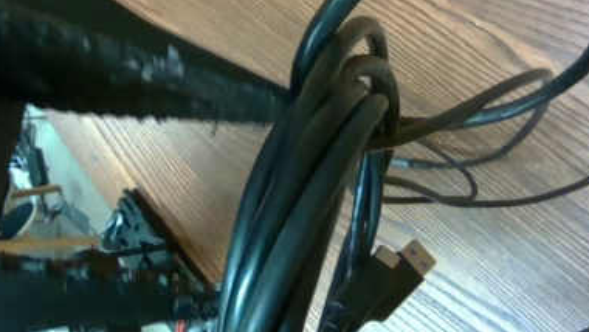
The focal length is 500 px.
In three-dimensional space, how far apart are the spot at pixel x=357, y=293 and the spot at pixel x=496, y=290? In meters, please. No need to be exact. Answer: 0.26m.
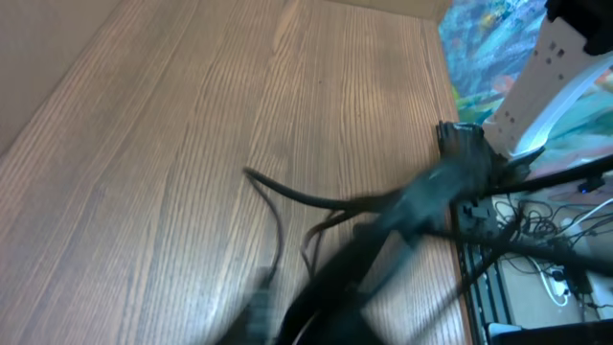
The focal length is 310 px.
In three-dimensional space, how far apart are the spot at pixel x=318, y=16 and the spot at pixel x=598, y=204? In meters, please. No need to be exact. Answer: 1.47m.
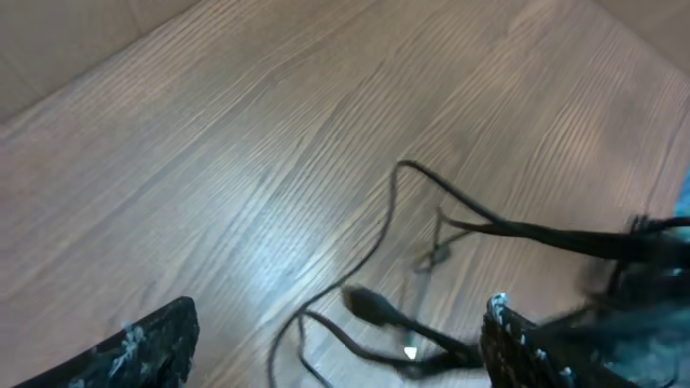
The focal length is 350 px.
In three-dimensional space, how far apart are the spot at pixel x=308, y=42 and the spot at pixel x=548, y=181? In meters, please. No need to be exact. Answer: 0.44m.
